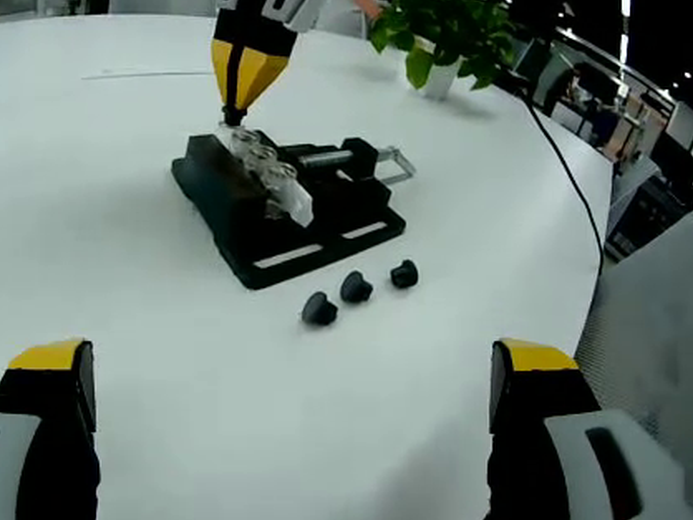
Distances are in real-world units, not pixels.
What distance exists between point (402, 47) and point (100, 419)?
2.620 ft

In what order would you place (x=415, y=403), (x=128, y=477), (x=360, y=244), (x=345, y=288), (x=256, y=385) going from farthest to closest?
(x=360, y=244)
(x=345, y=288)
(x=415, y=403)
(x=256, y=385)
(x=128, y=477)

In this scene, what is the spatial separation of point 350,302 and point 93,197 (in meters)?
0.188

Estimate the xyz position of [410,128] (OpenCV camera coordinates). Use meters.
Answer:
(0.105, -0.201, 0.516)

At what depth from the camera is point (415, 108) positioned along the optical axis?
2.062 feet

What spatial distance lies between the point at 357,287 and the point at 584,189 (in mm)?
705

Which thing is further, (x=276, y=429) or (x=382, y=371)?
(x=382, y=371)

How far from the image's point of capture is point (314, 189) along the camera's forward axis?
248 mm

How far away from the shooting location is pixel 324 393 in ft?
0.537

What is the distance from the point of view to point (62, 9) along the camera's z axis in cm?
133.8

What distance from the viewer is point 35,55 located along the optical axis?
0.332 m

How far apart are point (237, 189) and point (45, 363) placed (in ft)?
0.463

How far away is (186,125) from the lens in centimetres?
30.7

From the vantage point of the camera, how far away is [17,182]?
0.555ft

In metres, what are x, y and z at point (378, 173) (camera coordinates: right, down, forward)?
(0.035, -0.089, 0.355)

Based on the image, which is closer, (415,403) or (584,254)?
(415,403)

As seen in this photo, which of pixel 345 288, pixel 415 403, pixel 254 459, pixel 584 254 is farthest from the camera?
pixel 584 254

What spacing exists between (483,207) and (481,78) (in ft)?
1.628

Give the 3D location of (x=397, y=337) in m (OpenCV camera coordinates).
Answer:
(0.031, 0.046, 0.206)

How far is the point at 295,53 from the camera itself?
715 mm

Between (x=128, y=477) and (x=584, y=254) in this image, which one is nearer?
(x=128, y=477)

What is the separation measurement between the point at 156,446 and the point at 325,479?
7.1 centimetres

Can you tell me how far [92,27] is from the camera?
52.3 centimetres
